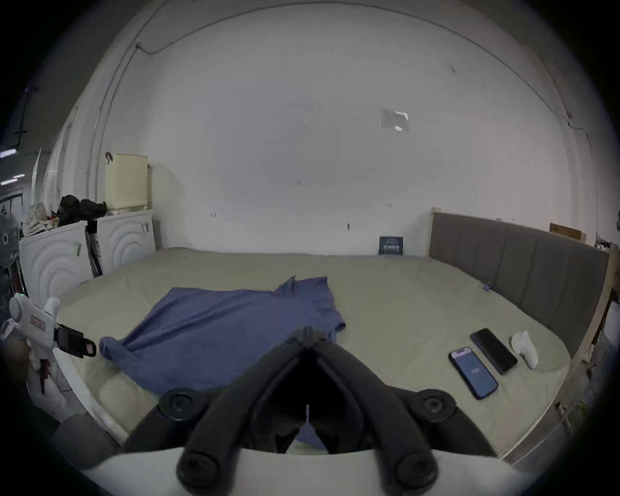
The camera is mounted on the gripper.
Operator: Is the surface at (339, 171) in excess of 2500 millimeters from the lens?
Robot: no
Operator: Is the surface at (255, 344) in excess of 200 millimeters from the lens?
Robot: yes
Operator: Is the surface at (298, 286) in excess of 960 millimeters from the lens?
Robot: no
Operator: Is the surface at (196, 236) in excess of 3000 millimeters from the lens?
Robot: no
Operator: Is the surface at (234, 130) in excess of 640 millimeters from the lens?
Robot: yes
Operator: Is the surface at (333, 149) in excess of 600 millimeters from the lens?
Robot: yes
